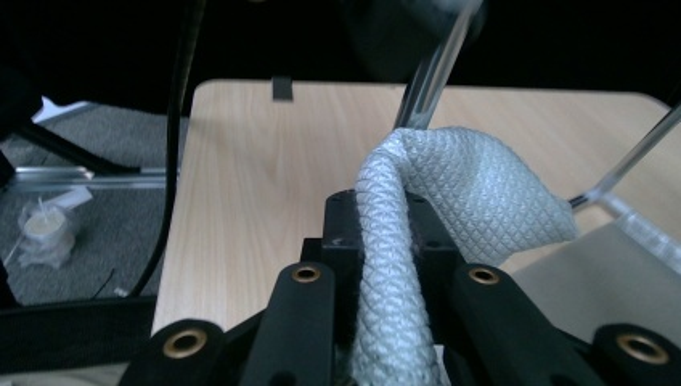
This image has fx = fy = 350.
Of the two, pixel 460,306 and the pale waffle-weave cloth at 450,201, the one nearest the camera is pixel 460,306.
